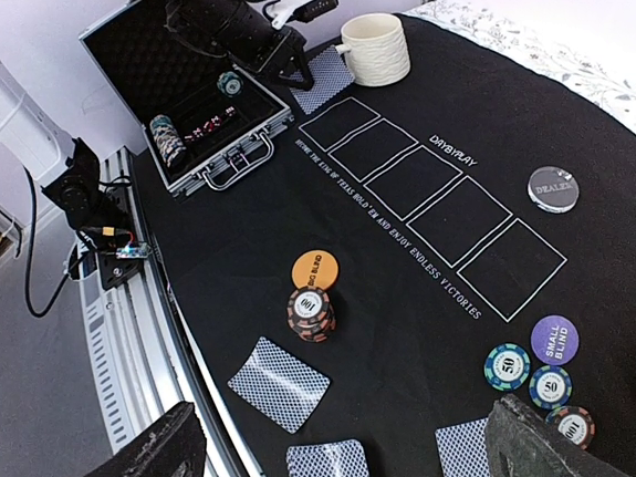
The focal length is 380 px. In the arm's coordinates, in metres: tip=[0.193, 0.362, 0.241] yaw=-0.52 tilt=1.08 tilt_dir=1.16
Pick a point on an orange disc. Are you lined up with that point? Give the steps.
Orange disc: pixel (314, 268)
Going straight down, the gripper lands at: (405, 448)
Error right in the picture ≈ -0.076 m
Error up in the picture ≈ 0.183 m
Picture right, in the arm's axes = (cos(yaw), sin(yaw)) = (cos(-0.52), sin(-0.52)) = (0.868, -0.497)
Picture up, in the arm's axes = (-sin(yaw), cos(yaw)) = (0.497, 0.868)
Move = error right * picture right + error up * picture up = -0.076 * (0.868, -0.497) + 0.183 * (0.497, 0.868) = (0.025, 0.197) m
Target = tip + move = (0.193, 0.362) + (0.025, 0.197) = (0.218, 0.559) m
Distance to move = sqrt(0.025^2 + 0.197^2) = 0.199 m
Lined up (within 0.02 m)? 0.199 >= 0.02, so no
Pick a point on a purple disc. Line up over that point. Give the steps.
Purple disc: pixel (555, 338)
Going straight down, the gripper lands at: (405, 448)
Error right in the picture ≈ 0.146 m
Error up in the picture ≈ 0.075 m
Picture right, in the arm's axes = (cos(yaw), sin(yaw)) = (cos(-0.52), sin(-0.52)) = (0.868, -0.497)
Picture up, in the arm's axes = (-sin(yaw), cos(yaw)) = (0.497, 0.868)
Move = error right * picture right + error up * picture up = 0.146 * (0.868, -0.497) + 0.075 * (0.497, 0.868) = (0.164, -0.007) m
Target = tip + move = (0.193, 0.362) + (0.164, -0.007) = (0.357, 0.355) m
Distance to move = sqrt(0.164^2 + (-0.007)^2) = 0.164 m
Lined up before the move (within 0.02 m)? 0.164 >= 0.02, so no
